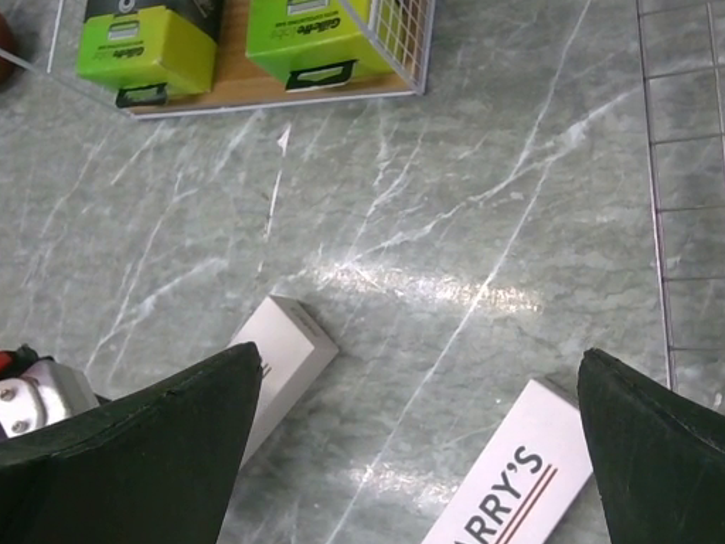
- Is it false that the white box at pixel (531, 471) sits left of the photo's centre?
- Yes
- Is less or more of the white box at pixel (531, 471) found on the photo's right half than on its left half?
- More
